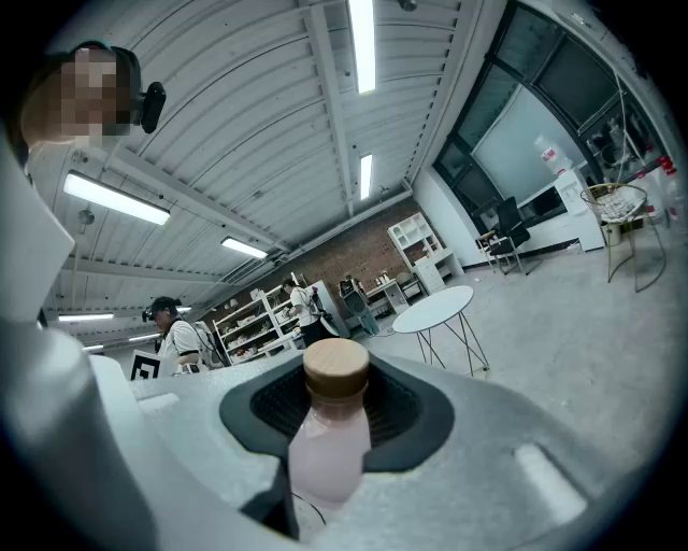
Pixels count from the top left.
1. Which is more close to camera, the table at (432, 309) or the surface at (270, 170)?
The table at (432, 309).
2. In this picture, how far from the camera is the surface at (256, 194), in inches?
Approx. 85.1 in.
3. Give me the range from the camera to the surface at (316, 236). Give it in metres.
Approx. 4.543 m.
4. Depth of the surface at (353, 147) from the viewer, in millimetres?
Approx. 2219 mm.
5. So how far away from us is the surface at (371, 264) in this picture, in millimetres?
Approx. 4204 mm.
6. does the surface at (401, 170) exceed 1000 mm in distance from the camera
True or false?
True.
